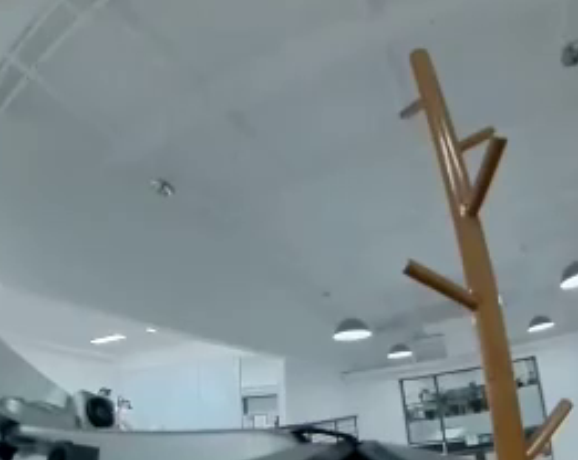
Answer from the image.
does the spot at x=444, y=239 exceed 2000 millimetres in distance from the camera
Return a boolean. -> True
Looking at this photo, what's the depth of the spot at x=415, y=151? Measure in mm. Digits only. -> 3174
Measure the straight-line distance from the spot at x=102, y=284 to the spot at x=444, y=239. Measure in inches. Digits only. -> 161.2
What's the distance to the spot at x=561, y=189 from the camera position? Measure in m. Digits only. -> 3.217
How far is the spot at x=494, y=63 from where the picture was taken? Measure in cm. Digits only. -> 226.6
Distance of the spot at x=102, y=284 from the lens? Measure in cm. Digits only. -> 327.5
